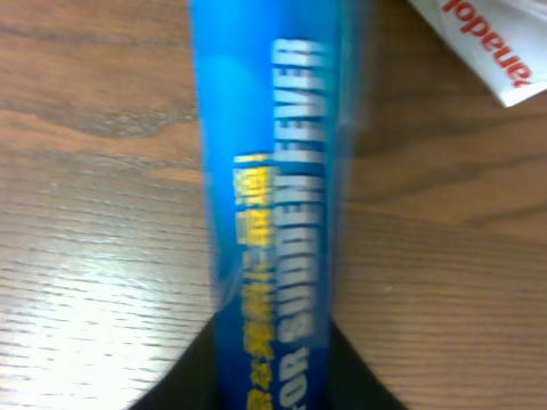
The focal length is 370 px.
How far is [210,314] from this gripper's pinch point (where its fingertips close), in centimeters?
7.5

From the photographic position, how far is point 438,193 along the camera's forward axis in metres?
0.167

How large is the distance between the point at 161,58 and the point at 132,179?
5.2 centimetres

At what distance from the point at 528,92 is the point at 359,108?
64 millimetres

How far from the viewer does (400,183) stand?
16.5 centimetres

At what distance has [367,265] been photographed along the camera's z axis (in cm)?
16.7

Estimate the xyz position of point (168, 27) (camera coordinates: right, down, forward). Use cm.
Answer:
(-4.4, -7.3, 15.2)

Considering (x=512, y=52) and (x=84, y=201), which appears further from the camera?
(x=84, y=201)

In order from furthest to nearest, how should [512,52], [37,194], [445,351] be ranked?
[445,351]
[37,194]
[512,52]

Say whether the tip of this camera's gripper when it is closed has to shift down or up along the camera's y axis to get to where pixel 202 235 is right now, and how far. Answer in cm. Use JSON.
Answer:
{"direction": "up", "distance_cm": 2.1}

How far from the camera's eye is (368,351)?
0.171m

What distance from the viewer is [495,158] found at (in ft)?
0.551

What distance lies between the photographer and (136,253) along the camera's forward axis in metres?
0.158

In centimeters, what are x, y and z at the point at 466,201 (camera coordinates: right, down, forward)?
(8.8, -0.2, 16.8)

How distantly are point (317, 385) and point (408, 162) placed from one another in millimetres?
126

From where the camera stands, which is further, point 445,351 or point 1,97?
point 445,351

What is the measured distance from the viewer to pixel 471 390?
17.7 cm

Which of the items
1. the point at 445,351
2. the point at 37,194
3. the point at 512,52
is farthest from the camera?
the point at 445,351

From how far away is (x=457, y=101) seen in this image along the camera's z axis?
0.537ft

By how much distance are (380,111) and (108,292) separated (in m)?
0.142

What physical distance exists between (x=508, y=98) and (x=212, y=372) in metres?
0.157

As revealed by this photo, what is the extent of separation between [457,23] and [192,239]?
5.34 inches

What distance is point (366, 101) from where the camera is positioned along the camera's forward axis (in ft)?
0.526

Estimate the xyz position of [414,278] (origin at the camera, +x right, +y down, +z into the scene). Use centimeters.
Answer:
(6.4, 3.4, 17.0)

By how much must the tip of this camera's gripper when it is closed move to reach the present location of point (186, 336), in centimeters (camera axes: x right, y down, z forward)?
(-3.8, 2.4, 6.8)

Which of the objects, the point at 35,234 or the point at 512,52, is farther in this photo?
the point at 35,234

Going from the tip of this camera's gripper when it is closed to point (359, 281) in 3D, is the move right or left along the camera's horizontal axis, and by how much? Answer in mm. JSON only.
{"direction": "right", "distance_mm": 40}
